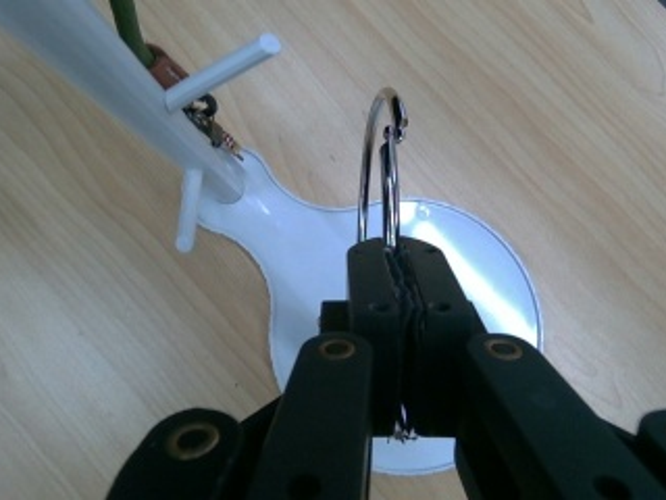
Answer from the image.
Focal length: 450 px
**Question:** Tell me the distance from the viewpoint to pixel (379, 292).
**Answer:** 9 centimeters

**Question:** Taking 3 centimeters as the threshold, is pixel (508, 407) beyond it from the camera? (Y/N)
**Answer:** Y

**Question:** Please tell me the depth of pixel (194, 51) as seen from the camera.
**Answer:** 32 centimeters

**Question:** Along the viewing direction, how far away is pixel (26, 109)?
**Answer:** 32 centimeters

